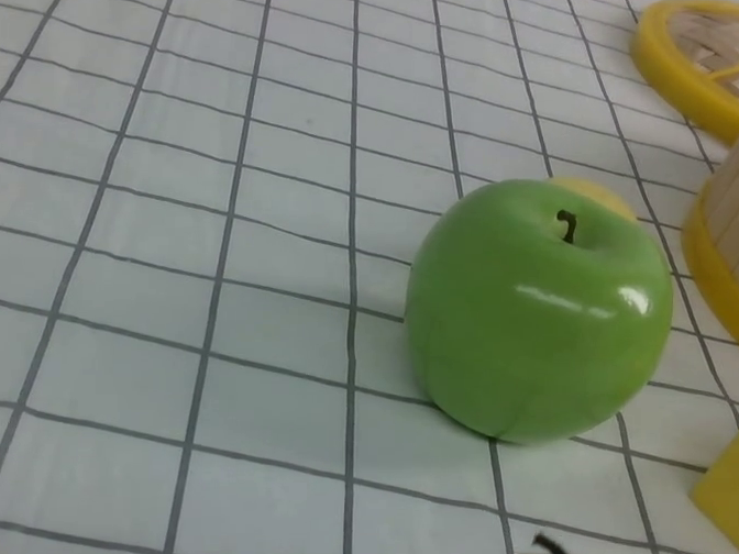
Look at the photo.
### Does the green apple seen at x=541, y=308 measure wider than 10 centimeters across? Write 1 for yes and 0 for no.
0

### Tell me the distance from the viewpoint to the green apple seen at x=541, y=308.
It's roughly 0.285 meters from the lens.

